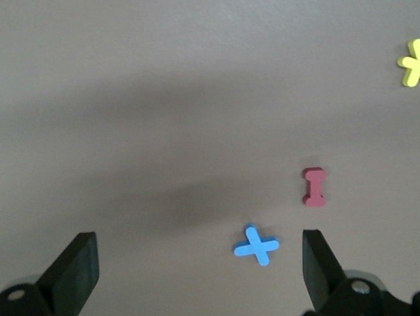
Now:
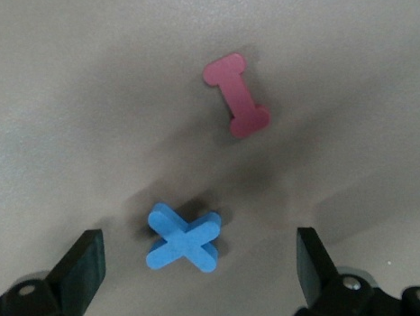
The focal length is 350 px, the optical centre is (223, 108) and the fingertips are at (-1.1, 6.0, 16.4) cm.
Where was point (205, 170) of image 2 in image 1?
[282, 214]
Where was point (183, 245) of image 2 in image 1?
[257, 248]
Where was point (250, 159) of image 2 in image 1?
[305, 217]
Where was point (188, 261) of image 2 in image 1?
[255, 257]
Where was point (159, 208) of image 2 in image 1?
[252, 225]
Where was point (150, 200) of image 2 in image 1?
[248, 220]
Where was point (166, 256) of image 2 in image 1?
[245, 251]
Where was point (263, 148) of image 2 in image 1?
[317, 214]
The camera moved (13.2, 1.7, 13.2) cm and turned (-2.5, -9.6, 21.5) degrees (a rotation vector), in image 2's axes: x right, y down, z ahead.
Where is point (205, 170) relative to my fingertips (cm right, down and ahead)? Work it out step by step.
In image 1: (282, 214)
Lens distortion: small
With the camera's turn undone = (282, 214) rotated by (2.5, 9.6, -21.5) degrees = (376, 162)
Disparity in x = 376 - 205 = 171 px
Pixels from centre = 376 - 223 = 153 px
Depth = (focal length * move right - pixels from centre * move ahead) / disparity = (350 * 13.2 - 153 * 13.2) / 171 = (4620 - 2019.6) / 171 = 2600.4 / 171 = 15.2 cm
Right of the camera = (x - centre x) * depth / focal length = (205 - 223) * 15.2 / 350 = -0.8 cm
Down from the camera = (y - centre y) * depth / focal length = (170 - 108) * 15.2 / 350 = 2.7 cm
Offset = (right, down, depth) - fingertips = (-0.8, 2.7, 15.2) - (-1.1, 6.0, 16.4) = (0.3, -3.3, -1.2) cm
Between the fingers? no
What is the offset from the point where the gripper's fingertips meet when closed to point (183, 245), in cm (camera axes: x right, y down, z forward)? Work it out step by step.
In image 1: (257, 248)
Lens distortion: small
With the camera's turn undone = (257, 248) rotated by (2.5, 9.6, -21.5) degrees = (364, 203)
Disparity in x = 364 - 183 = 181 px
Pixels from centre = 364 - 223 = 141 px
Depth = (focal length * move right - pixels from centre * move ahead) / disparity = (350 * 13.2 - 141 * 13.2) / 181 = (4620 - 1861.2) / 181 = 2758.8 / 181 = 15.2 cm
Right of the camera = (x - centre x) * depth / focal length = (183 - 223) * 15.2 / 350 = -1.7 cm
Down from the camera = (y - centre y) * depth / focal length = (245 - 108) * 15.2 / 350 = 5.9 cm
Offset = (right, down, depth) - fingertips = (-1.7, 5.9, 15.2) - (-1.1, 6.0, 16.4) = (-0.6, -0.1, -1.2) cm
Between the fingers? yes
